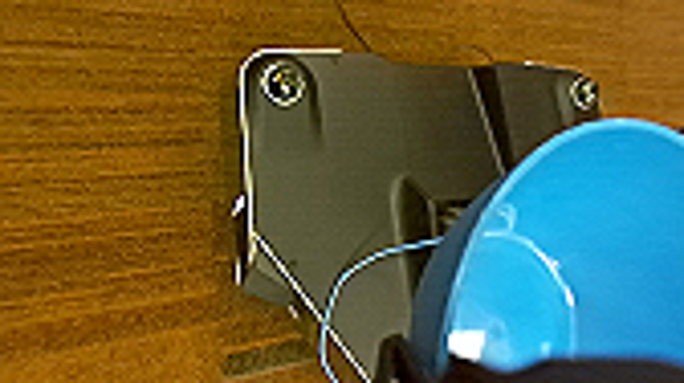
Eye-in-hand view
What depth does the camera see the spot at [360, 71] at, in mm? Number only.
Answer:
529
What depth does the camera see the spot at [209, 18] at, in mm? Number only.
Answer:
778
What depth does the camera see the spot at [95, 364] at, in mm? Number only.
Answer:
689
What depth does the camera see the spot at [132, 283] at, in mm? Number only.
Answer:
702
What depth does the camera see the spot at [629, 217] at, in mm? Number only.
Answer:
157
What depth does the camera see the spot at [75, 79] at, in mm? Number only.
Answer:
681
